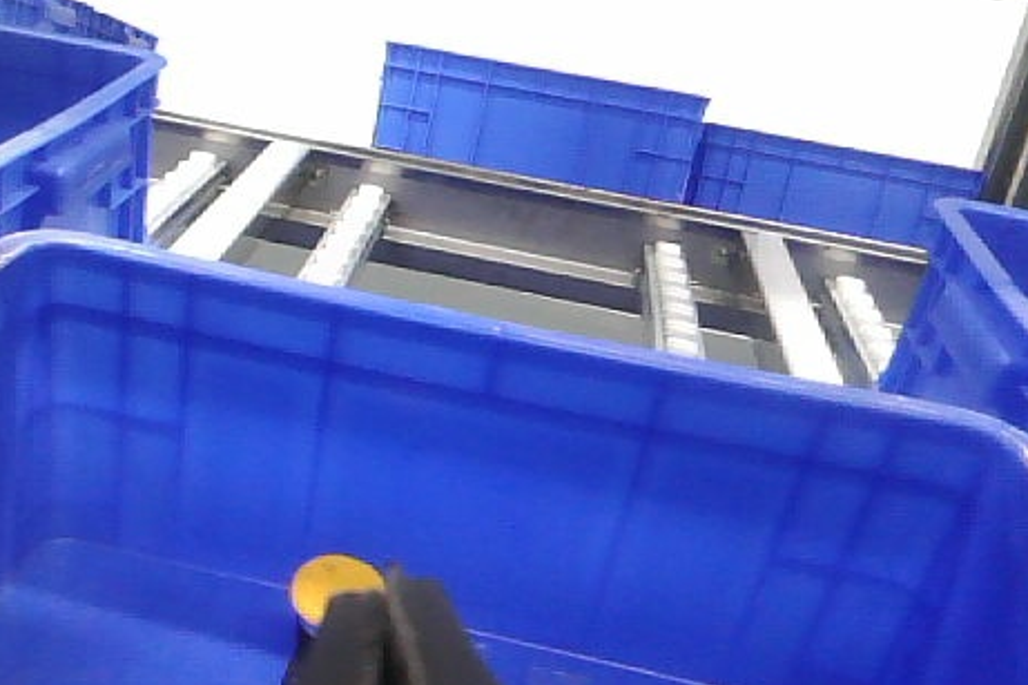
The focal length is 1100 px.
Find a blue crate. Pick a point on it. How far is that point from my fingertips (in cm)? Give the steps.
Where the fingertips would meet: at (393, 668), depth ≈ 11.7 cm
Blue crate: at (538, 123), depth ≈ 147.2 cm
Ahead = object depth - fingertip depth = 147.2 - 11.7 = 135.5 cm
Right of the fingertips ≈ 22.9 cm
Down from the fingertips ≈ -35.8 cm
Total distance = √(ahead² + right² + down²) = √(135.5² + 22.9² + (-35.8)²) = 142.0 cm
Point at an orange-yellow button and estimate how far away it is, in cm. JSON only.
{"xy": [335, 572], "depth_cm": 43.3}
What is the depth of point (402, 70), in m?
1.47
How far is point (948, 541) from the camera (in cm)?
45.2
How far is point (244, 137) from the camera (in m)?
1.13
